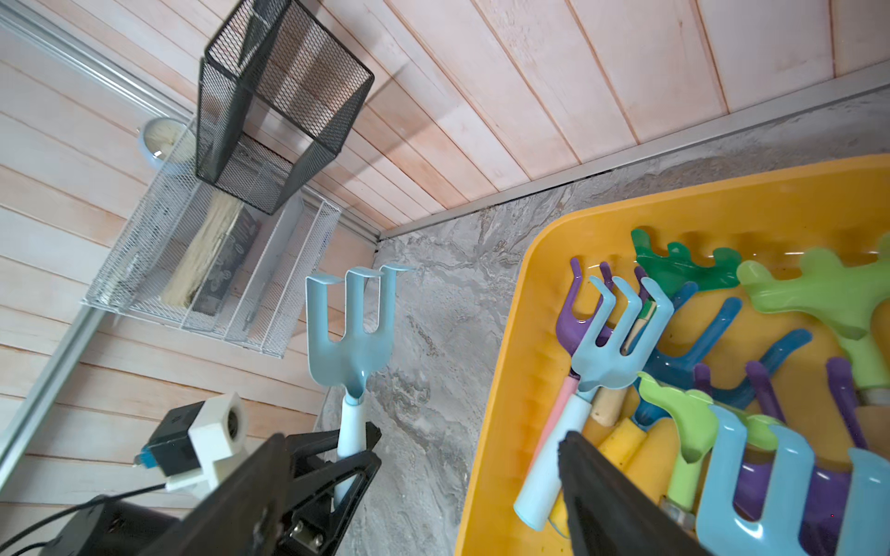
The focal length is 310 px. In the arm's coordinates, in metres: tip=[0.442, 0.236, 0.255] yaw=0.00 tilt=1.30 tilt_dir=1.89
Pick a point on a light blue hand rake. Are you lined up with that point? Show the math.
Light blue hand rake: at (730, 535)
Where the gripper would land if it went straight down: (687, 511)
Offset right in the picture ~ 0.025 m
Offset up in the picture ~ -0.014 m
Picture right, in the arm's axes = (cos(yaw), sin(yaw)) = (cos(0.00), sin(0.00)) = (1.000, 0.000)
Picture up, in the arm's axes = (-sin(yaw), cos(yaw)) = (0.000, 1.000)
Move = offset right * picture right + offset up * picture up = 0.025 * (1.000, 0.000) + (-0.014) * (0.000, 1.000) = (0.025, -0.014) m
Goal = tip + move = (0.442, 0.236) + (0.025, -0.014) = (0.467, 0.222) m
Distance to move = sqrt(0.025**2 + (-0.014)**2) = 0.029 m
Lined up (within 0.02 m)? 0.029 >= 0.02, so no
